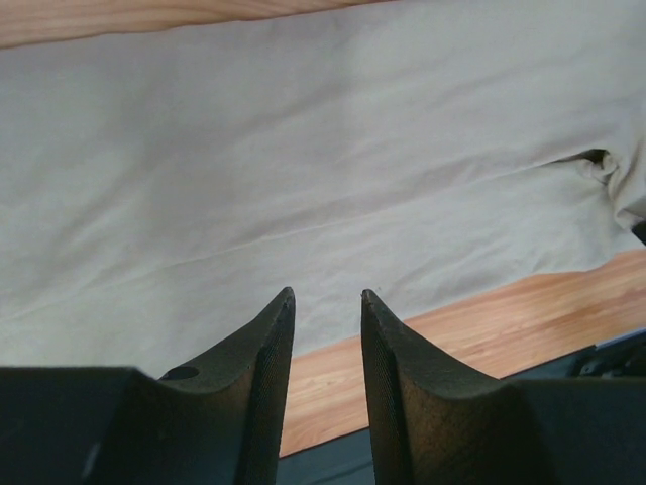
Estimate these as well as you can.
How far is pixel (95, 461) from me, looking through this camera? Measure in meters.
Close to 0.029 meters.
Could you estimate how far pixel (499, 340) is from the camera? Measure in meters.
I'd say 0.392 meters.
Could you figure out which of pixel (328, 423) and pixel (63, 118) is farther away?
Pixel (328, 423) is farther.
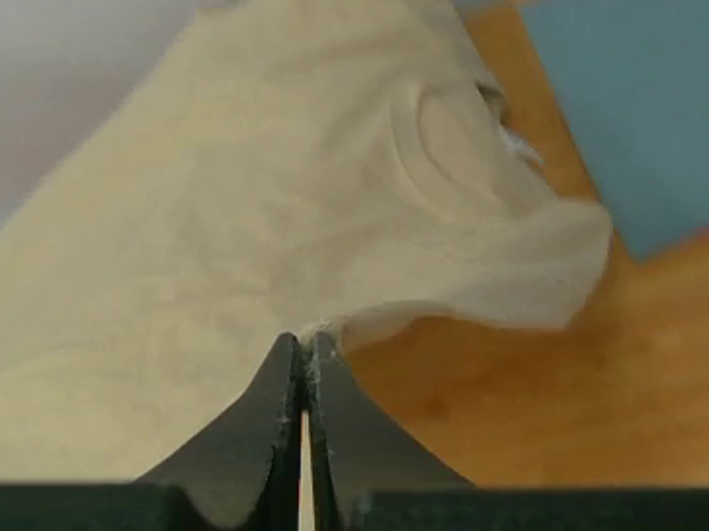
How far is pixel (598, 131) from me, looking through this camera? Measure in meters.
Close to 0.522 meters.
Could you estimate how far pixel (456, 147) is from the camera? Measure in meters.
I'd say 0.486 meters.
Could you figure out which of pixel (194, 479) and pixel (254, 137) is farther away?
Pixel (254, 137) is farther.
